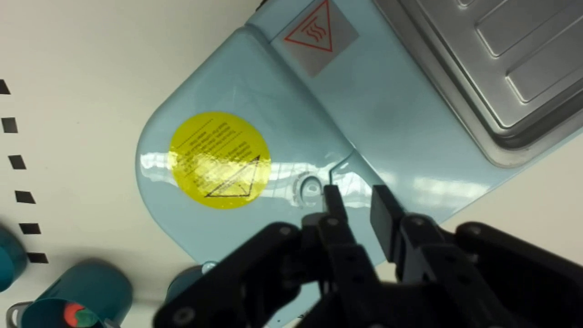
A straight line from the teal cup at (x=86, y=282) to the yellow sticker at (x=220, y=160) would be 39 cm long.
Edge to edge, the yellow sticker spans 7 cm.
